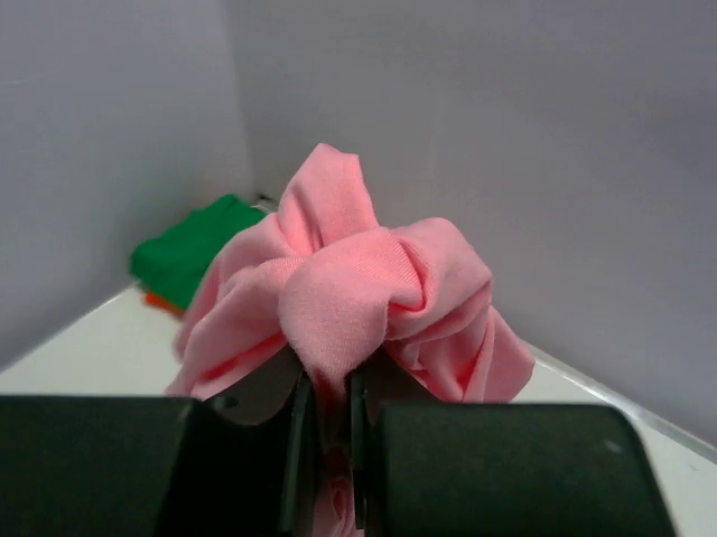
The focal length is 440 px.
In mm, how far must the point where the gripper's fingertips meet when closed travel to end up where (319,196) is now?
44

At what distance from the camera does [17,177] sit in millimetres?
544

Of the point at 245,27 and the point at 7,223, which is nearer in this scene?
the point at 7,223

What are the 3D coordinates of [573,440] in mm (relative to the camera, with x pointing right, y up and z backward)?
(16, -12, -32)

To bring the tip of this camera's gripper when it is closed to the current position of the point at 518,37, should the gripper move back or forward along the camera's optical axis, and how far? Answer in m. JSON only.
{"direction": "forward", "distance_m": 0.281}

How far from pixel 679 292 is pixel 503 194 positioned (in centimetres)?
22.0

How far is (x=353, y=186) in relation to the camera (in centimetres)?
15.2

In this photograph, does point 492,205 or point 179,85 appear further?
point 179,85

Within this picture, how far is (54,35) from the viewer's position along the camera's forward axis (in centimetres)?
50.5

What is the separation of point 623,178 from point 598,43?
5.28 inches

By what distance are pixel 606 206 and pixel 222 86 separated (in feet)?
1.96

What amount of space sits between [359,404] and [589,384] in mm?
626

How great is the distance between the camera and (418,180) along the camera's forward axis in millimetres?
616

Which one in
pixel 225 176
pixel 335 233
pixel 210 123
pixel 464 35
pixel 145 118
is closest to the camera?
pixel 335 233

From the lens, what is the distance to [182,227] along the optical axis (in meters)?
0.70

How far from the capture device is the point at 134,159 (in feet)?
2.15

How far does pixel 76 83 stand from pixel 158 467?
66.8cm

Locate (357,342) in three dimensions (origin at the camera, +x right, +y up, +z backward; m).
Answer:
(0.000, -0.015, -0.100)

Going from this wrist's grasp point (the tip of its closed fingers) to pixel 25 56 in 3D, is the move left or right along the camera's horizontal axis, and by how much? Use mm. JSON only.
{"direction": "left", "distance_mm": 373}

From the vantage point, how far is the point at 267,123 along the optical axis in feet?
2.46

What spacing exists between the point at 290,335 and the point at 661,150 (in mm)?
450

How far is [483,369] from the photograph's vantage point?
0.522 feet

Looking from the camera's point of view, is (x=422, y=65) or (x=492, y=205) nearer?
(x=422, y=65)

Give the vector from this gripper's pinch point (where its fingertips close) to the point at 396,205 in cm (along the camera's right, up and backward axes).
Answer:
(6.3, 12.4, -52.3)

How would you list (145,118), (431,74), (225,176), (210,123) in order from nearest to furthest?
(431,74) → (145,118) → (210,123) → (225,176)

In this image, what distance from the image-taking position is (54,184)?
0.58 meters

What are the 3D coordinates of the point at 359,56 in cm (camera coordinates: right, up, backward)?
(0.0, 28.0, -55.7)
